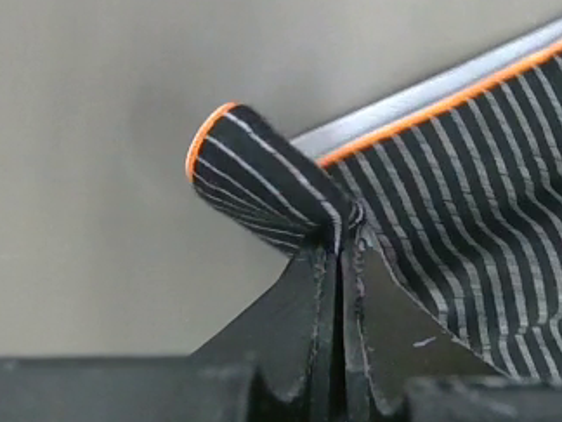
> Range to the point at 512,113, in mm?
around 172 mm
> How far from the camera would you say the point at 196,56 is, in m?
around 0.167 m
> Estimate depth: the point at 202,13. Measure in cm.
around 16.6 cm
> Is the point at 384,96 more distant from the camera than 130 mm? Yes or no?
yes
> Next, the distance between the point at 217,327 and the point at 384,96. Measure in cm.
around 7.2 cm
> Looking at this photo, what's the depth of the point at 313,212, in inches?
around 5.6 in
